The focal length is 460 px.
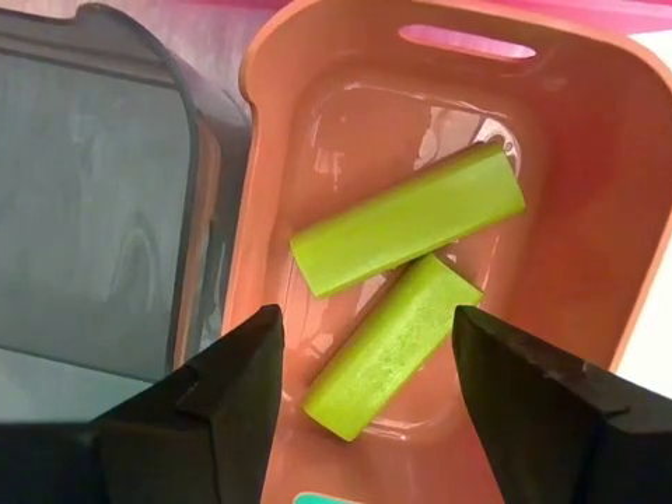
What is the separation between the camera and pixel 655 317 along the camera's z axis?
0.590 ft

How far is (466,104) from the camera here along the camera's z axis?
0.16 metres

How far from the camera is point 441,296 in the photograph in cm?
16.3

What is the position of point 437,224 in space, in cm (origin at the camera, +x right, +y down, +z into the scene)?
(3.4, -0.9, 15.4)

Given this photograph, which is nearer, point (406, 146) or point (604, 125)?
point (604, 125)

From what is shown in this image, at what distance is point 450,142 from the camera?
164 mm

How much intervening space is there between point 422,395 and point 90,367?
14.3cm

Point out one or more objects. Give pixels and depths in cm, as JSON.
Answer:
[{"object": "small brown tray", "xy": [658, 168], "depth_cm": 11.3}]

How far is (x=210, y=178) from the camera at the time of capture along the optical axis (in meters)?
0.17

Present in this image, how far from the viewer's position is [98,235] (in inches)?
7.11

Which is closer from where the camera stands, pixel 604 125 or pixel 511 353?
pixel 511 353

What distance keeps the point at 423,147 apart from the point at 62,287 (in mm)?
157

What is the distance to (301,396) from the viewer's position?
188 mm

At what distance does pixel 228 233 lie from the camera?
17.9 cm

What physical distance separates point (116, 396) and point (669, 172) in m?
0.21

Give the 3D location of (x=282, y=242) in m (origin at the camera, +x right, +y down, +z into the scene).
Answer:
(-0.021, -0.003, 0.173)

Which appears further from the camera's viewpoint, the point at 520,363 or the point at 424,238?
the point at 424,238

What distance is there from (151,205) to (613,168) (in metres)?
0.16
